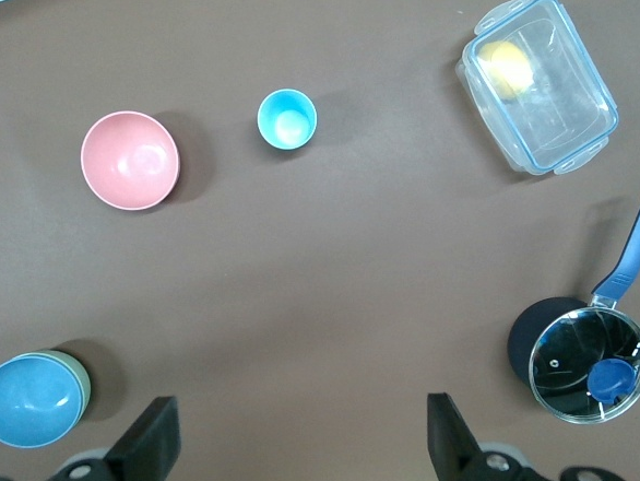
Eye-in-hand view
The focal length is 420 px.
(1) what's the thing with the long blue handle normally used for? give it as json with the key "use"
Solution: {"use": "cooking food on a stove"}
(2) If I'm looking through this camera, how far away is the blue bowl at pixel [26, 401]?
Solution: Depth: 643 mm.
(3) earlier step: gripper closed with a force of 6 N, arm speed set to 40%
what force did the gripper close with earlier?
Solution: the gripper closed with a force of 6 N.
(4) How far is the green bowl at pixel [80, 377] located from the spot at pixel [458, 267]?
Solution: They're about 601 mm apart.
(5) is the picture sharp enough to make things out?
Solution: yes, fairly sharp
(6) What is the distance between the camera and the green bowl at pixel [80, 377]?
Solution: Looks like 643 mm.
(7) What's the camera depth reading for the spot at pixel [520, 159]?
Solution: The depth is 574 mm.
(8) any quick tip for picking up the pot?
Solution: grip it by the handle, keep it level
